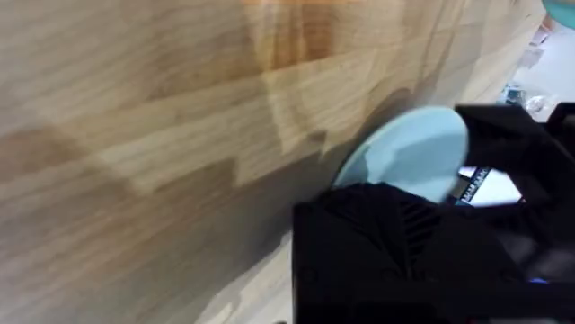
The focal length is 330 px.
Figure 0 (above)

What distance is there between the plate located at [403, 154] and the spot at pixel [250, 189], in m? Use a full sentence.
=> Taking depth into account, the plate located at [403, 154] and the spot at pixel [250, 189] are 0.115 m apart.
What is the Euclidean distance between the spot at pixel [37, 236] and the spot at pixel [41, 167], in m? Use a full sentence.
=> The direct distance between the spot at pixel [37, 236] and the spot at pixel [41, 167] works out to 0.017 m.
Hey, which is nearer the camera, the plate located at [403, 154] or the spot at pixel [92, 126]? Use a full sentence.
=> Of the plate located at [403, 154] and the spot at pixel [92, 126], the lower depth value goes to the spot at pixel [92, 126].
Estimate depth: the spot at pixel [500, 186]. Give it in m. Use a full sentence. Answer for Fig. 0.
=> The photo places the spot at pixel [500, 186] at a depth of 2.202 m.
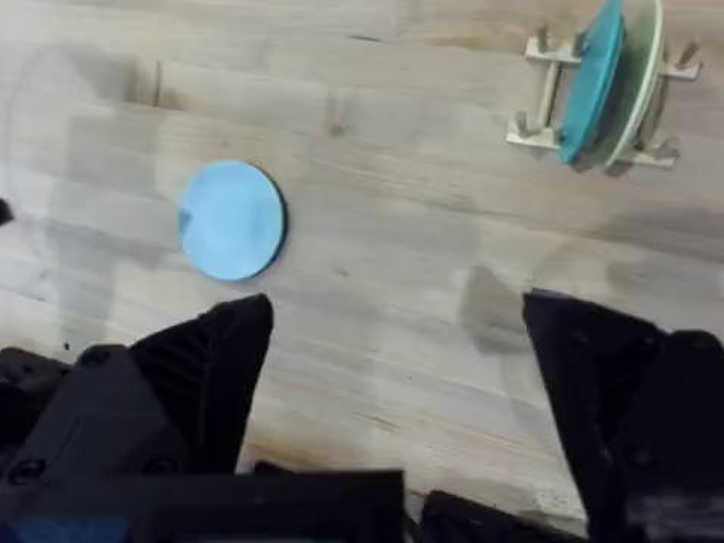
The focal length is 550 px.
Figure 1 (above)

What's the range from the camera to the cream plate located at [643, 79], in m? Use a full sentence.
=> By my estimate, the cream plate located at [643, 79] is 0.311 m from the camera.
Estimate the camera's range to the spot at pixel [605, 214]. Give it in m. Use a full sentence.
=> In this image, the depth of the spot at pixel [605, 214] is roughly 0.430 m.
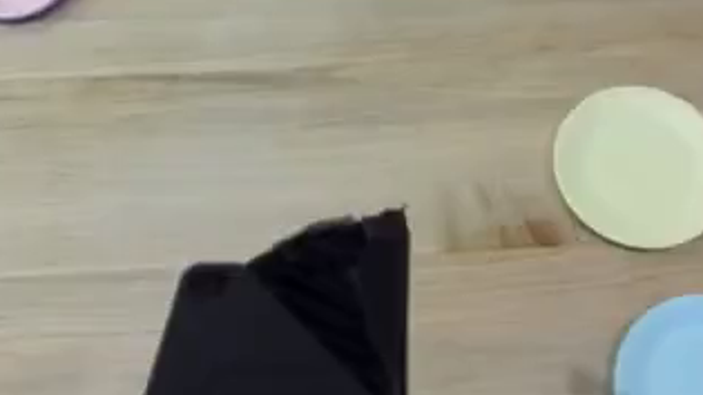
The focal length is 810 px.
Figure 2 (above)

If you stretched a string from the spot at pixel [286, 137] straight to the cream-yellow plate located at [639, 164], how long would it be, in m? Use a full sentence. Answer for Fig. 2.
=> distance from the spot at pixel [286, 137] to the cream-yellow plate located at [639, 164] is roughly 0.233 m
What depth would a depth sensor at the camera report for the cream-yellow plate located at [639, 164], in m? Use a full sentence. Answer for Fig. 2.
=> The depth of the cream-yellow plate located at [639, 164] is 0.522 m.
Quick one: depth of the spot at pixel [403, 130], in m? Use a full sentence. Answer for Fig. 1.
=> The range from the camera to the spot at pixel [403, 130] is 0.482 m.
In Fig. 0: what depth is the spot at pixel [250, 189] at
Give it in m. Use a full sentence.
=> The camera sees the spot at pixel [250, 189] at a depth of 0.126 m.
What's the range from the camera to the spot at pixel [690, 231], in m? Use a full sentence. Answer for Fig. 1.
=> The spot at pixel [690, 231] has a depth from the camera of 0.410 m.
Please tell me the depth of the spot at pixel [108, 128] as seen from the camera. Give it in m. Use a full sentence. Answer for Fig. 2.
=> The z-distance from the camera to the spot at pixel [108, 128] is 0.547 m.
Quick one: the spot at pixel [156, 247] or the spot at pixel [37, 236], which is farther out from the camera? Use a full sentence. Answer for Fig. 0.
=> Comparing the spot at pixel [156, 247] and the spot at pixel [37, 236], the more distant object is the spot at pixel [156, 247].
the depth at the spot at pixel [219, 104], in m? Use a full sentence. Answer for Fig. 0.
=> The spot at pixel [219, 104] is at a depth of 0.091 m.
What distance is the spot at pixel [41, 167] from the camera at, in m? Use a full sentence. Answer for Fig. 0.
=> The range from the camera to the spot at pixel [41, 167] is 0.063 m.
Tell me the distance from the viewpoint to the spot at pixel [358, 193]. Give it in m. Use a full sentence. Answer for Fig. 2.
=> Seen from the camera, the spot at pixel [358, 193] lies at a depth of 0.524 m.
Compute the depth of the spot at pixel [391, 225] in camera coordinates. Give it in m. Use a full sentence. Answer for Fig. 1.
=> Looking through the camera, the spot at pixel [391, 225] is about 0.490 m away.
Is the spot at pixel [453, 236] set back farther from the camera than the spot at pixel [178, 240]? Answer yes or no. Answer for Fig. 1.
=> No
